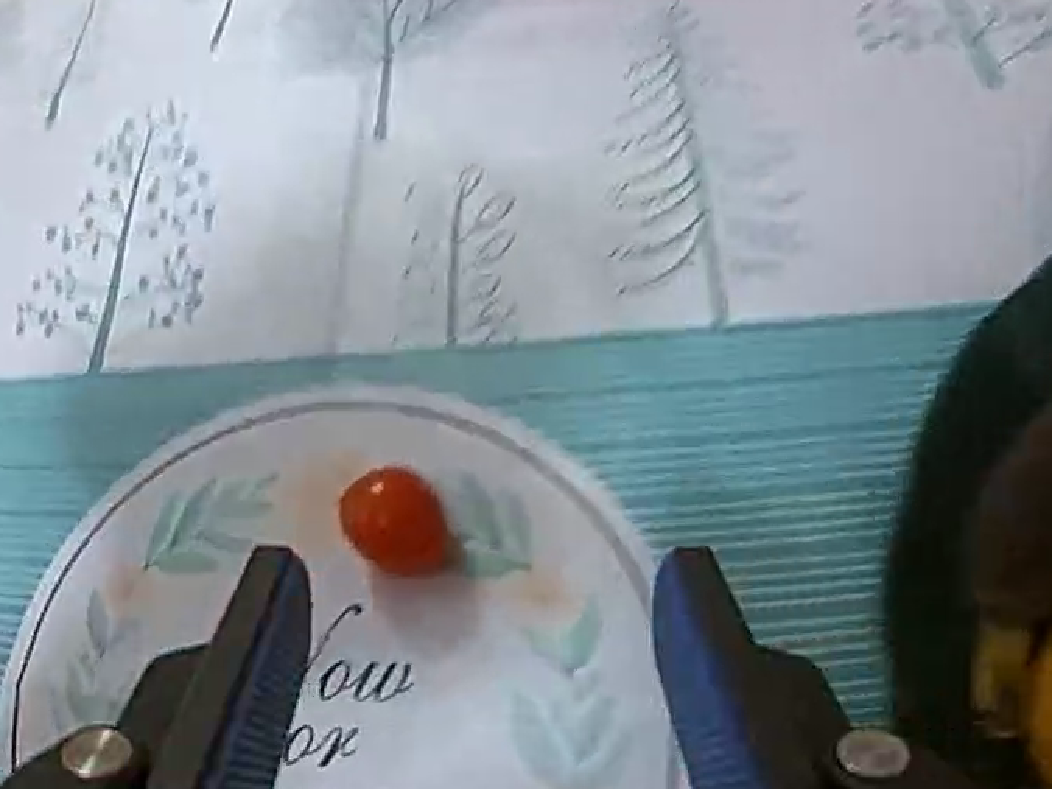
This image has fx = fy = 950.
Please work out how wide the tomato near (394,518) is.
Something like 25 mm.
